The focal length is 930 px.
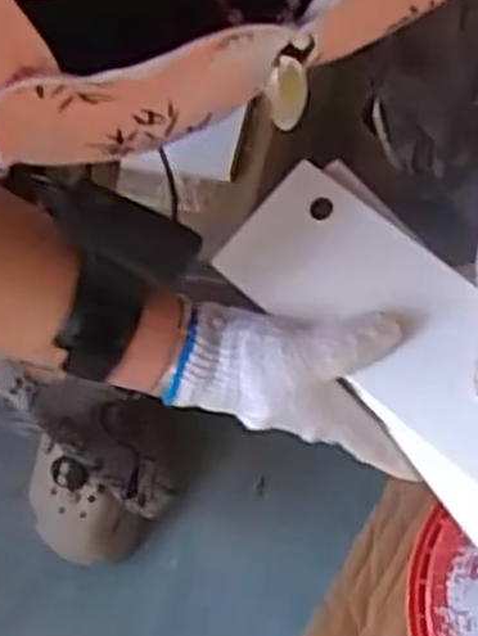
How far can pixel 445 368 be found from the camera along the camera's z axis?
1.603 feet

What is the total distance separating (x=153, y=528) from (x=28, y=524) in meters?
0.128

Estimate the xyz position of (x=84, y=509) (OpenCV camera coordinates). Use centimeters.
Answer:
(-15.0, 18.6, 90.9)

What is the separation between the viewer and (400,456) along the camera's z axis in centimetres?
53.0

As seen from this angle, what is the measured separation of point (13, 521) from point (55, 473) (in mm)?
91

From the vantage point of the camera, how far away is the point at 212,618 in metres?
0.927

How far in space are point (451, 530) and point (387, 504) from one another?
6.0 cm

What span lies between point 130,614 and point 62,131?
67.0cm

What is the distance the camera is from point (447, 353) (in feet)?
1.609

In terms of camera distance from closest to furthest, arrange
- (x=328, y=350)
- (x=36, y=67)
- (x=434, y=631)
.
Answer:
(x=36, y=67) < (x=328, y=350) < (x=434, y=631)

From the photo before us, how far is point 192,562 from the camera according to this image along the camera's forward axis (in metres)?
0.942

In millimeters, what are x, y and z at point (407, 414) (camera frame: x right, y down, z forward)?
(90, 51, 487)

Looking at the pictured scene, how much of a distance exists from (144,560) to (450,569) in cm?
34.2

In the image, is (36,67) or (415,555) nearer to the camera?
(36,67)

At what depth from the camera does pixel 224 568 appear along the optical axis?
0.946m

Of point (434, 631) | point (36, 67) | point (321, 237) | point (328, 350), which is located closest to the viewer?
point (36, 67)

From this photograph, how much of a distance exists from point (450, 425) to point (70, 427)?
28.5cm

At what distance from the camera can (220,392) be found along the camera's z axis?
507 millimetres

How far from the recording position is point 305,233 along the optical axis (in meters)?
0.537

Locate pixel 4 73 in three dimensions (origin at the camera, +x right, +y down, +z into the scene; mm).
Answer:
(-74, -77, 314)

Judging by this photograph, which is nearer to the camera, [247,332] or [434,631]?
[247,332]

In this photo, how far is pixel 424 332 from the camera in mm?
496

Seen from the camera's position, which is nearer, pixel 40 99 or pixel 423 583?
pixel 40 99
